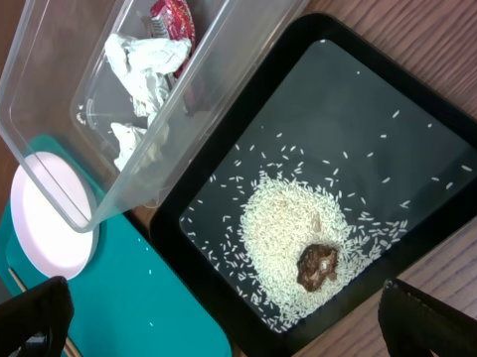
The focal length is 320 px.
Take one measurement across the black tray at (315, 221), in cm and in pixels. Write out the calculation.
Physical span ≈ 29.3 cm
Opposite edges: (232, 337), (418, 81)
Span in pixels = √((418 - 232)² + (337 - 81)²) = 316 px
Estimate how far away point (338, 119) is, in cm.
27.7
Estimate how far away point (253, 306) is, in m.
0.342
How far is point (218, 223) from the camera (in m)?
0.349
